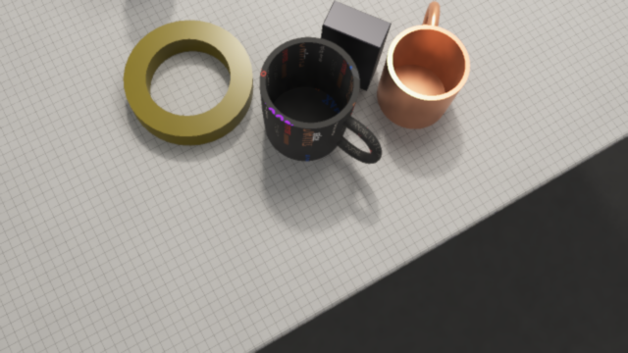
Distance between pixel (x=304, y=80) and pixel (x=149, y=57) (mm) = 142
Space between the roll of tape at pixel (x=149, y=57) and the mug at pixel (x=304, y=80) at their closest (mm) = 15
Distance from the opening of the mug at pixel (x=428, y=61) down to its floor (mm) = 65
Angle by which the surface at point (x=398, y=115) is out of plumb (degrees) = 1
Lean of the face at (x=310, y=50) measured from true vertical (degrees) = 1
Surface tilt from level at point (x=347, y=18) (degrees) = 0
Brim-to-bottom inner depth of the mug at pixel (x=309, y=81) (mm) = 80
